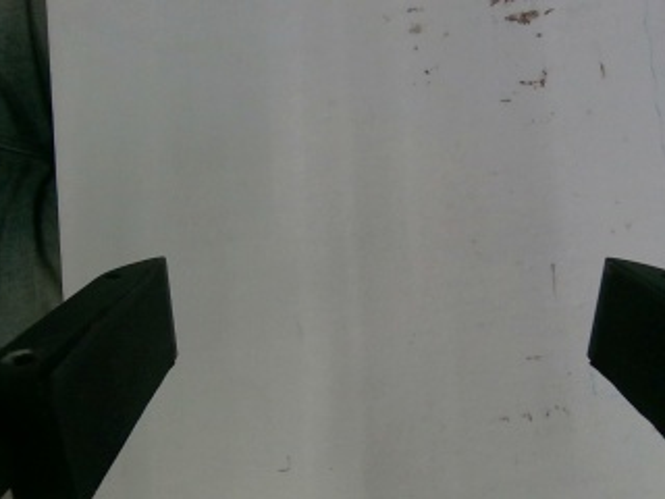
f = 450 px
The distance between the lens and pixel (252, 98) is 8.8 inches.
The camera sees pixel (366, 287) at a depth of 8.6 inches.
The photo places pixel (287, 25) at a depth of 8.9 inches.
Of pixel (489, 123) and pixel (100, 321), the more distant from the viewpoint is pixel (489, 123).
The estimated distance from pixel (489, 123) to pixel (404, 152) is 1.8 inches.
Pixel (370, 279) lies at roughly 8.6 inches from the camera.
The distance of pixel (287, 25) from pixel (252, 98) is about 1.6 inches.
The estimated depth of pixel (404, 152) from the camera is 8.7 inches.
